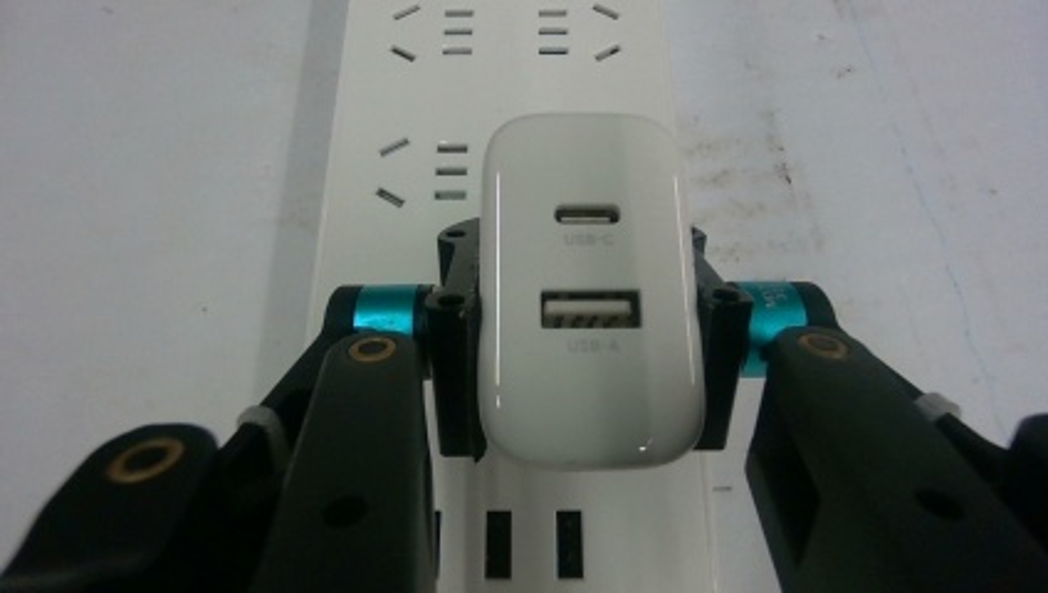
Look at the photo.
For the white USB charger, is its width over 1.8 inches? (Y/N)
N
